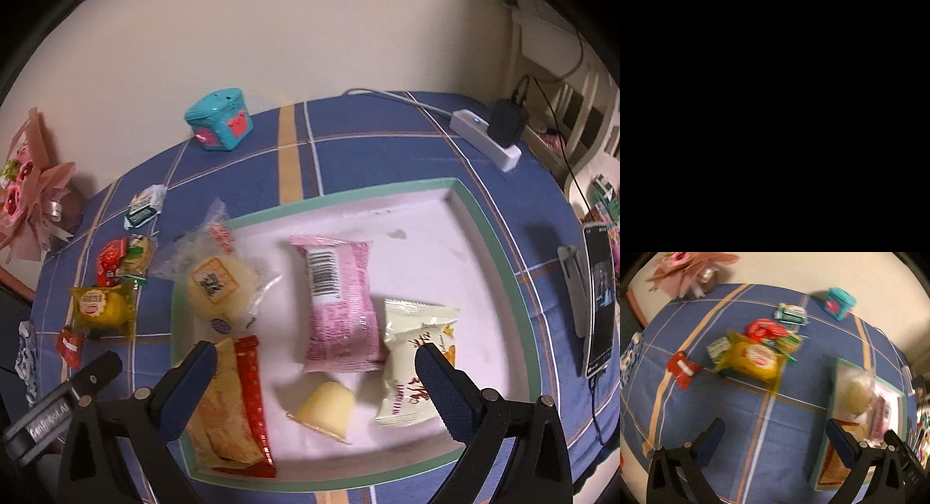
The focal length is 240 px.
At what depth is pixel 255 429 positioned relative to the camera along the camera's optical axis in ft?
0.492

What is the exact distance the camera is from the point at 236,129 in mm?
301

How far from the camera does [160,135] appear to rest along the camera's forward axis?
0.347m

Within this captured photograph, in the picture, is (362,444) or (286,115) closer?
(362,444)

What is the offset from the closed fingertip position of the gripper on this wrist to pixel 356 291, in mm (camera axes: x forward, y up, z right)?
(28, 24, 27)

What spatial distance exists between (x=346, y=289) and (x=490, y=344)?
13.6 cm

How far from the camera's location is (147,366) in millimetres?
195

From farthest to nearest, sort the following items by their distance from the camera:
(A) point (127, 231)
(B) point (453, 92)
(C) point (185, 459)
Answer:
(B) point (453, 92) > (A) point (127, 231) > (C) point (185, 459)

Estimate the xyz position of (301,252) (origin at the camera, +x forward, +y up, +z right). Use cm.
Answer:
(18.4, 1.6, -1.0)

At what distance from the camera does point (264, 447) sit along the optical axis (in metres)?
0.145

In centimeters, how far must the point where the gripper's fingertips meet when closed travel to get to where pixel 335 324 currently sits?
2.5

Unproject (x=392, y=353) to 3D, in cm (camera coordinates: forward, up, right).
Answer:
(14.6, -5.3, 5.2)

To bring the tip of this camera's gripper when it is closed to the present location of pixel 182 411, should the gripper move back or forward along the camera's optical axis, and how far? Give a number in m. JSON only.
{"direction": "back", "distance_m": 0.063}

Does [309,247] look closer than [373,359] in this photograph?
No

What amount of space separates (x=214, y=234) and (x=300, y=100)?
1.138ft

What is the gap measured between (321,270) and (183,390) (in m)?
0.119

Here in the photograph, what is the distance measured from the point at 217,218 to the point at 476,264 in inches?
9.03

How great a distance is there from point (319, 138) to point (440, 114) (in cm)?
22.1

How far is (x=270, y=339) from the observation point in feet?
0.618

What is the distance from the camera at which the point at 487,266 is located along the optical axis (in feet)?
0.582

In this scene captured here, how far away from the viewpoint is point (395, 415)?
0.428 feet

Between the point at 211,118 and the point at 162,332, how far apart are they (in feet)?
0.924

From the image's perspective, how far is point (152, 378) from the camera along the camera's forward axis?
0.189m

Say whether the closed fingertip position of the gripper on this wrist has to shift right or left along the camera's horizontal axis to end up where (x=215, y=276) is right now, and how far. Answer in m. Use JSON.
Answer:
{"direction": "left", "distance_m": 0.072}

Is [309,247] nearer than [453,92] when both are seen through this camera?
Yes

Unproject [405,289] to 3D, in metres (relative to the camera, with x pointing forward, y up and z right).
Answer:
(0.189, -0.013, 0.076)

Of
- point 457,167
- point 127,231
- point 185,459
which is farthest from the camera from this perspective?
point 127,231
